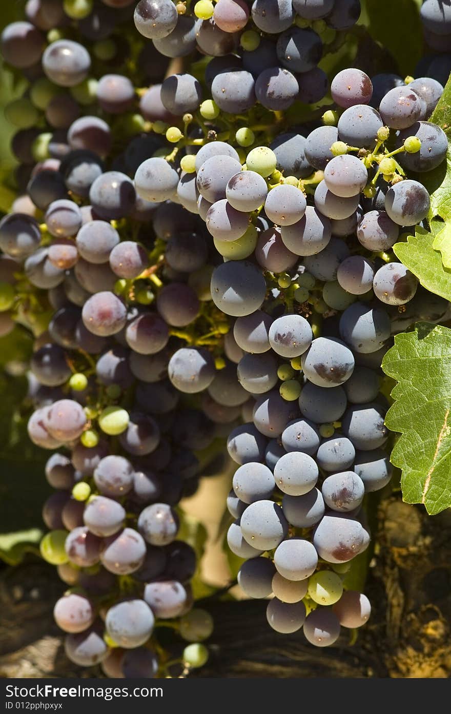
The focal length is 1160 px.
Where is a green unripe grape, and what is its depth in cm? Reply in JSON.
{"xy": [238, 245], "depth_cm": 31.2}
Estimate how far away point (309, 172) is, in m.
0.318
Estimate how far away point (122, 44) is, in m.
0.398
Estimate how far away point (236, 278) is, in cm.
31.0
